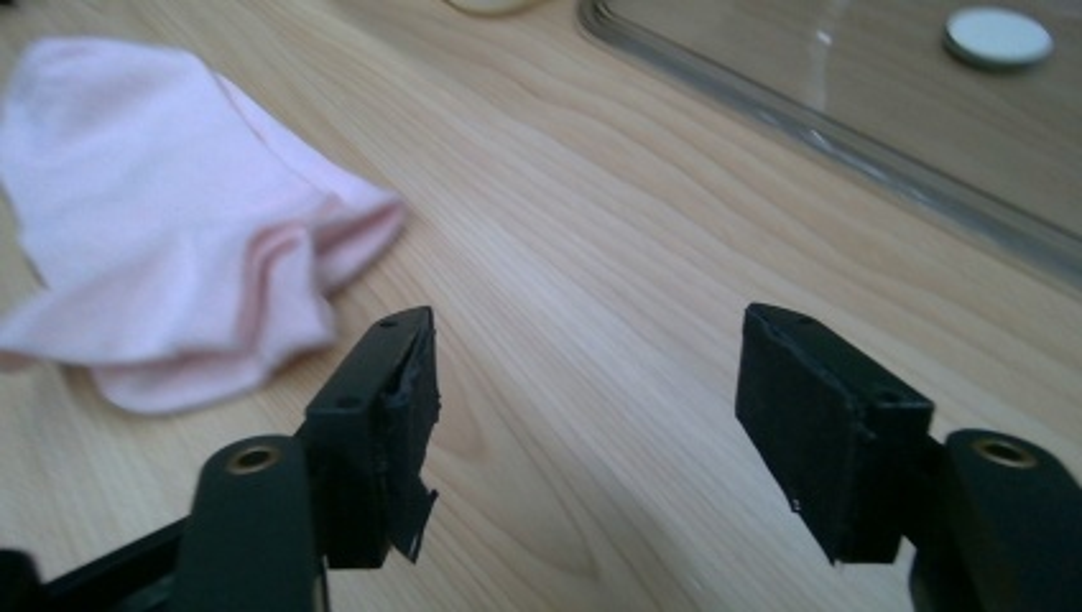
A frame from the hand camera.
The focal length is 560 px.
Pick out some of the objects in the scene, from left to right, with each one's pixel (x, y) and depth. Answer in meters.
- pink cloth: [182, 243]; 0.166 m
- clear plastic tray: [874, 87]; 0.215 m
- white round lid: [983, 36]; 0.222 m

